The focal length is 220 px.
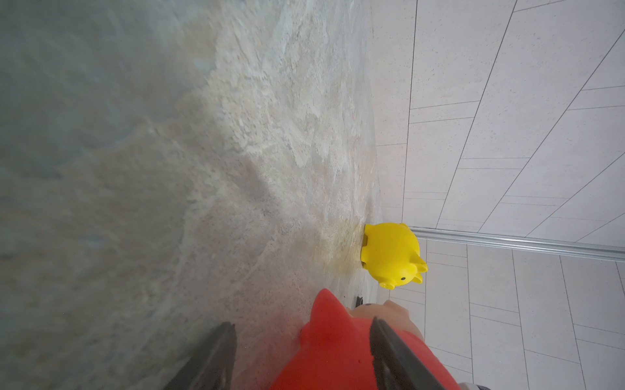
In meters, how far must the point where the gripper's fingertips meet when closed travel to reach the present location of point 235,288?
0.034

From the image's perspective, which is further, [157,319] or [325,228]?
[325,228]

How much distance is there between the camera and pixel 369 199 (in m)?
0.451

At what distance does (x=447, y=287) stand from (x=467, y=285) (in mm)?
64

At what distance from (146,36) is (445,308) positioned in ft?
3.186

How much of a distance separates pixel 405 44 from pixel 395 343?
16.43 inches

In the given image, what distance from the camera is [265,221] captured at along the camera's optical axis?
0.116 meters

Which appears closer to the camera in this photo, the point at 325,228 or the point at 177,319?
the point at 177,319

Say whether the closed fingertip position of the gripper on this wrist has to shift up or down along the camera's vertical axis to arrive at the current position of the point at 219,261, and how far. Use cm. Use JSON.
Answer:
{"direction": "up", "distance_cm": 2.9}

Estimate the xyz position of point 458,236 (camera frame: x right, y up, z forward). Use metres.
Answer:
(0.588, -0.112, 0.822)

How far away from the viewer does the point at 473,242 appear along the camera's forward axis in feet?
2.642

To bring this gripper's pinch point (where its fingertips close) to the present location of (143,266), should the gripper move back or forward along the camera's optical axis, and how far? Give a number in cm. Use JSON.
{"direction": "back", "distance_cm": 3.2}

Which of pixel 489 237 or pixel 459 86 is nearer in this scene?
pixel 459 86

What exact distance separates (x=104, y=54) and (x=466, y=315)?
3.264 feet

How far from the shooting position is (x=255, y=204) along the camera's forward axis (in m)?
0.107

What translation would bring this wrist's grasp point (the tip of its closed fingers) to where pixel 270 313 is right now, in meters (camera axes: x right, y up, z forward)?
(-0.018, -0.008, 0.030)

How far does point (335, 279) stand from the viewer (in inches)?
9.73

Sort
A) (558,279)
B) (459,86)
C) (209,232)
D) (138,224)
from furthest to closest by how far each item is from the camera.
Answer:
(558,279) → (459,86) → (209,232) → (138,224)

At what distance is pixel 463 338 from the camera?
2.355ft

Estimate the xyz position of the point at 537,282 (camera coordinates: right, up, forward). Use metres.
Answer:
(0.777, -0.240, 0.719)

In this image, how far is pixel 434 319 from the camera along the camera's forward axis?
763mm

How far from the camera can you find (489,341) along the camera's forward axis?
69.5 centimetres

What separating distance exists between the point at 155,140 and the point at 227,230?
4.1cm

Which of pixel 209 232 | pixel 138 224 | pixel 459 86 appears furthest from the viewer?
pixel 459 86

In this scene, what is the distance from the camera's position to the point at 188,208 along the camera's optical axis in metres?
0.075

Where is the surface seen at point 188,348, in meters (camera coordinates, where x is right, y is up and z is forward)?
(-0.040, -0.047, 0.076)

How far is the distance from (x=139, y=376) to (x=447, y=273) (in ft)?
3.168
